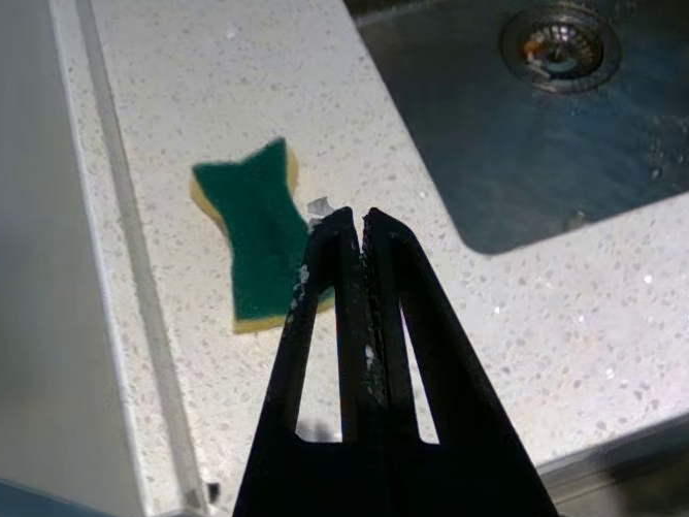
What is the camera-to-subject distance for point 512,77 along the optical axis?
2.287 ft

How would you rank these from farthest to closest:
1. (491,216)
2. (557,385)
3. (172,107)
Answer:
(491,216) → (172,107) → (557,385)

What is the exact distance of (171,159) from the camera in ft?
1.343

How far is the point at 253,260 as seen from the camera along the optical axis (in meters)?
0.367

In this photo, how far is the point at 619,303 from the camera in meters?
0.343

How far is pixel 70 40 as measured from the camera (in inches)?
15.63

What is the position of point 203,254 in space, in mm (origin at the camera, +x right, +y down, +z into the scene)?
(-80, -2, 378)

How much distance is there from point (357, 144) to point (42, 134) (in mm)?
181

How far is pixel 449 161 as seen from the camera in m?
0.653

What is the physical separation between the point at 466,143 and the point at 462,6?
0.184m

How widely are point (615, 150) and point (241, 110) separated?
0.394 metres

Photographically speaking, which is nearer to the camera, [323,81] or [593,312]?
[593,312]

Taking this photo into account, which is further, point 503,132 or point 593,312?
point 503,132

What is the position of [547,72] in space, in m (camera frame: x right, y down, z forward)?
(0.206, -0.190, 0.702)

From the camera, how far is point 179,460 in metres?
0.305

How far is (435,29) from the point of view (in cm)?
73.1

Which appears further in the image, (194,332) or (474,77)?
(474,77)

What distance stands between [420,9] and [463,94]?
126 millimetres

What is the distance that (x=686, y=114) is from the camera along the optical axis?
671 mm

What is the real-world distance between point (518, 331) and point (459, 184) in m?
0.320

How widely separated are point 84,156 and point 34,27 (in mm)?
75

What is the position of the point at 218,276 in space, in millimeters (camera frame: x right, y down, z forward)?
(-71, 10, 371)

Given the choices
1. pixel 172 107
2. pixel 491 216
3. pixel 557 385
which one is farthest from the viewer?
pixel 491 216
